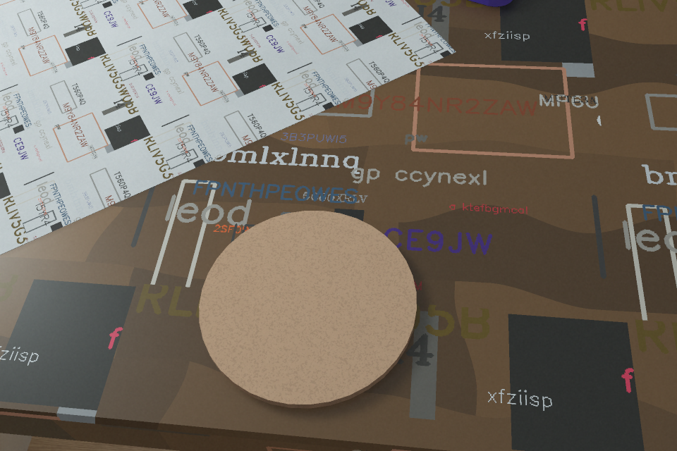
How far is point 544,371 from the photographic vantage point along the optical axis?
0.26 metres

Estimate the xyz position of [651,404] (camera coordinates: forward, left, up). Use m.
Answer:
(0.253, -0.114, -0.065)

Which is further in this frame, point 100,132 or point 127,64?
point 127,64

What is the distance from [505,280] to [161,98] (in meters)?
0.20

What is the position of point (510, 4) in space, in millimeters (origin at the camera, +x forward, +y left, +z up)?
(382, -95, 122)

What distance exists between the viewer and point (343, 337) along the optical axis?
0.27 metres

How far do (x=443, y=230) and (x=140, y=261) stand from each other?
13.2 cm

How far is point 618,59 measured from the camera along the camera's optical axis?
0.35m

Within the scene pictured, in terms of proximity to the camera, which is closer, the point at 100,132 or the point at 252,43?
the point at 100,132

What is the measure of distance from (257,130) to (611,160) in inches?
6.56

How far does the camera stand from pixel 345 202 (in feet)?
1.02

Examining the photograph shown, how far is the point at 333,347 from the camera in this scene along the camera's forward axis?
26.8cm

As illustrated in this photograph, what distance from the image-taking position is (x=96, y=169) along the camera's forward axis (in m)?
0.33

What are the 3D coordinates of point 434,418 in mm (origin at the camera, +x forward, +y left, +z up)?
(254, -35, -71)

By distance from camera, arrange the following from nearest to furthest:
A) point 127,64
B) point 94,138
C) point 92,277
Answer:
point 92,277 → point 94,138 → point 127,64

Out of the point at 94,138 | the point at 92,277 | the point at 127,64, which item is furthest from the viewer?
the point at 127,64

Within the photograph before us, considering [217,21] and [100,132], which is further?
[217,21]

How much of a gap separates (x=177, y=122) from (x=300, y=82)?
66mm

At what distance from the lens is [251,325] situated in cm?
27.5

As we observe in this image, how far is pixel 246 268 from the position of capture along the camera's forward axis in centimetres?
29.1

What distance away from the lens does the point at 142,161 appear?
33.2 centimetres

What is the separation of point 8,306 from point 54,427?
2.22 inches

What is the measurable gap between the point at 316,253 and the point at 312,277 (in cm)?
1.2
